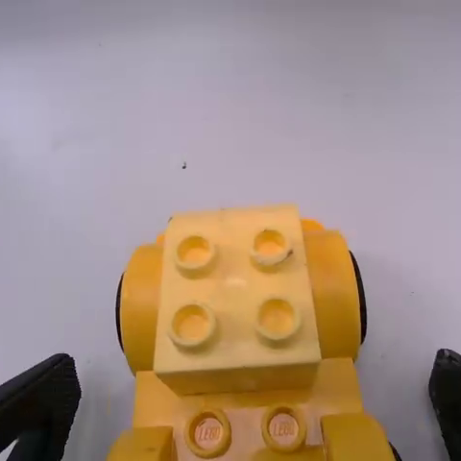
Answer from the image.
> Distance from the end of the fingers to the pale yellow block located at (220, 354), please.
28 mm
